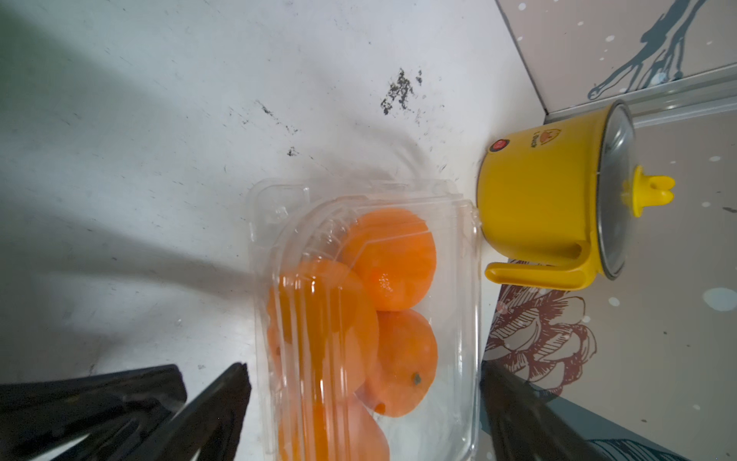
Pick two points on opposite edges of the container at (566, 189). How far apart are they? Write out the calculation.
Physical span ~ 15.5 cm
Opposite edges: (547, 124), (595, 276)
Span in the image = sqrt((595 - 547)**2 + (276 - 124)**2) = 159 px
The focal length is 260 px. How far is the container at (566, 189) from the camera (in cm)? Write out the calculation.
Depth = focal length * physical span / span in the image = 260 * 15.5 / 159 = 25.3 cm
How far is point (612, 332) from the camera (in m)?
0.320
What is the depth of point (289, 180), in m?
0.183
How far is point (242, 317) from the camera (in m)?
0.168
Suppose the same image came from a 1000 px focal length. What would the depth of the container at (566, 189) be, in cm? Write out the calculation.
Depth = focal length * physical span / span in the image = 1000 * 15.5 / 159 = 97.5 cm
